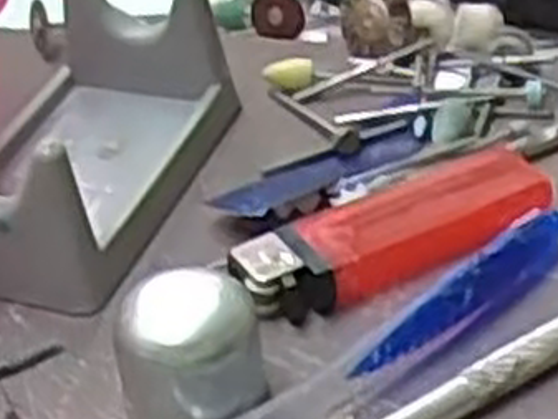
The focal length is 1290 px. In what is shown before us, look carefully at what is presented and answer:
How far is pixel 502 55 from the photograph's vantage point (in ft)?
1.203

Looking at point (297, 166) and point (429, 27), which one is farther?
point (429, 27)

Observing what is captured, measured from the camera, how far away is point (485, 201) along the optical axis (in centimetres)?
31.3

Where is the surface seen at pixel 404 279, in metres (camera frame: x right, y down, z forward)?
(0.029, 0.016, 0.304)

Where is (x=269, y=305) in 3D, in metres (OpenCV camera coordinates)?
(-0.002, 0.022, 0.295)

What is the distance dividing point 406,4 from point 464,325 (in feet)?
0.404

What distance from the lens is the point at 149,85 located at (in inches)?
14.51

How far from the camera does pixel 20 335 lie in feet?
0.982

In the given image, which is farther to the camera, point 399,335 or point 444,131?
point 444,131

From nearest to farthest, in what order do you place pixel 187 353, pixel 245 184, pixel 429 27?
pixel 187 353 → pixel 245 184 → pixel 429 27

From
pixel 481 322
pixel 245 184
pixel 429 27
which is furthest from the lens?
pixel 429 27

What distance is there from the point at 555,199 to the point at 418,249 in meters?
0.039

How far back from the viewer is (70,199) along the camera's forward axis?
292 millimetres

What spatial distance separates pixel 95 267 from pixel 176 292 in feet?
0.138

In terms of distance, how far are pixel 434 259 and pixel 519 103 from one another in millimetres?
71

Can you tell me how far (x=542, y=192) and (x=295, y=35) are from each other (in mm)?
115

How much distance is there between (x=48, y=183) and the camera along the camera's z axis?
0.951 feet

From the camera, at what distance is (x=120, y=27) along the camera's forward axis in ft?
1.185

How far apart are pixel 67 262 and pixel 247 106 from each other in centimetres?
9.4

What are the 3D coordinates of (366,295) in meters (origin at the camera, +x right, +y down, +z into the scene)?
(0.020, 0.020, 0.301)

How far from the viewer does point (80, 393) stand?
0.283 meters

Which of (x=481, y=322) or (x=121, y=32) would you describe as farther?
(x=121, y=32)

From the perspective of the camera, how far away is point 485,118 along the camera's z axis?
13.97 inches
